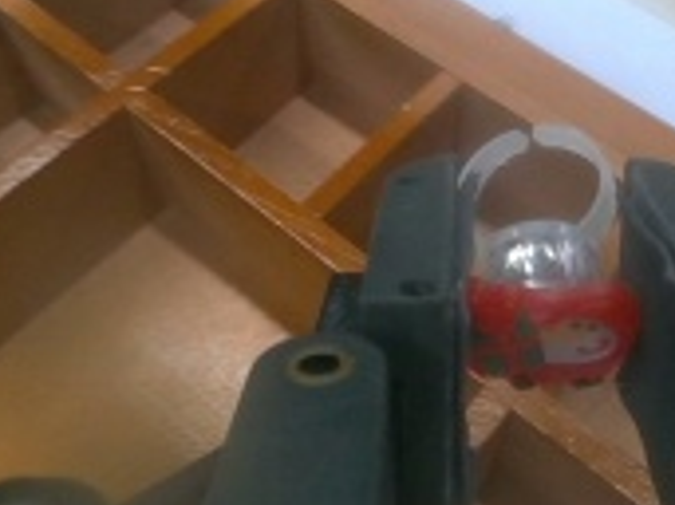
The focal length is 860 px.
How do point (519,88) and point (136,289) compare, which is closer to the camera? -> Looks like point (519,88).
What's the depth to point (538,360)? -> 9.0 cm or so.
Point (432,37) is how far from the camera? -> 23.4 cm.
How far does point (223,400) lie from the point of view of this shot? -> About 24.0 cm.
